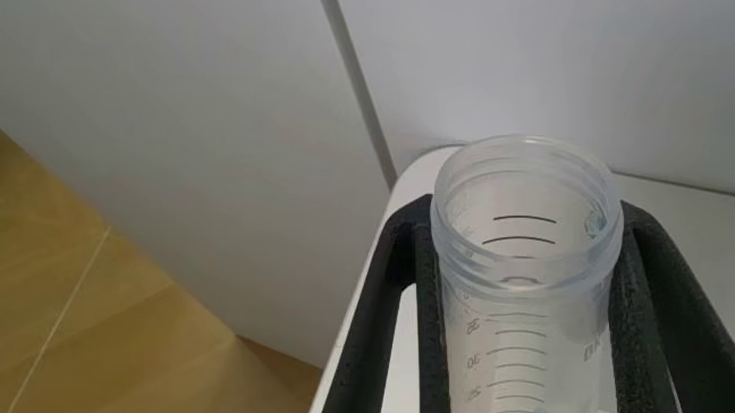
Is it more than 200 millimeters from the camera to the surface at (x=427, y=124)? Write 1 for yes and 0 for no. 1
Which one's nearer, the surface at (x=478, y=82) or the surface at (x=321, y=344)? surface at (x=478, y=82)
Could you tell me how far apart the surface at (x=304, y=45) and the surface at (x=220, y=386) really are? In millimetres, please. Number only. 977
Where along the depth axis is the surface at (x=336, y=293), counting from the camera? In millimetres, please. Number only. 721
In this image, is the surface at (x=304, y=45) over 700 millimeters away from the camera? Write 1 for yes and 0 for no. 0
Find the depth of the surface at (x=220, y=386). In millimetres, please. Number only. 1214
What's the range from the camera to the surface at (x=277, y=100)? In millimetres, please. Number only. 395
